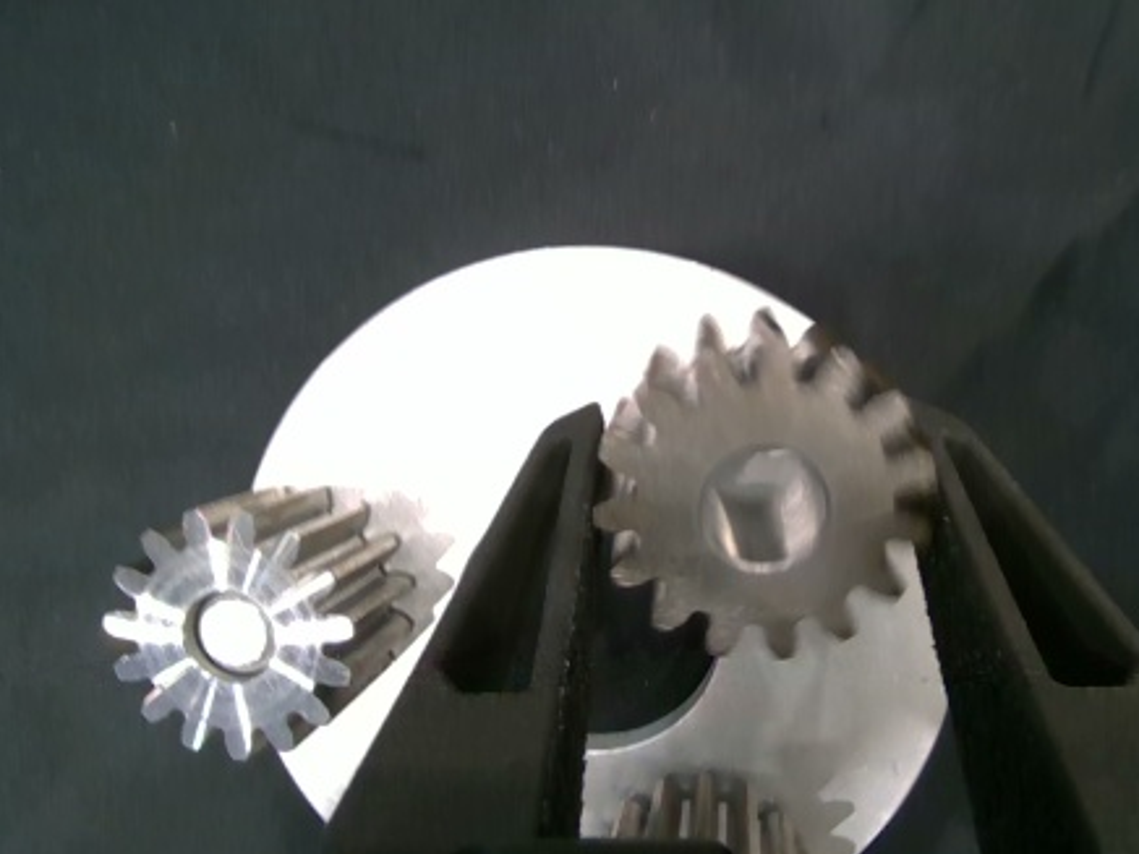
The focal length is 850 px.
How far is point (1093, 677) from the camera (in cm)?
8.4
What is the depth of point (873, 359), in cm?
15.2
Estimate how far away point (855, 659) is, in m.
0.152
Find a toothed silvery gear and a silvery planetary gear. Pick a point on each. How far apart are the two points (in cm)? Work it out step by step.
Toothed silvery gear: pixel (766, 458), depth ≈ 10.2 cm
Silvery planetary gear: pixel (296, 575), depth ≈ 13.3 cm
Gap in the image plane ≈ 7.2 cm
Depth gap = 13.3 - 10.2 = 3.1 cm
Straight-line distance = √(gap in the image plane² + depth gap²) = √(7.2² + 3.1²) = 7.8 cm
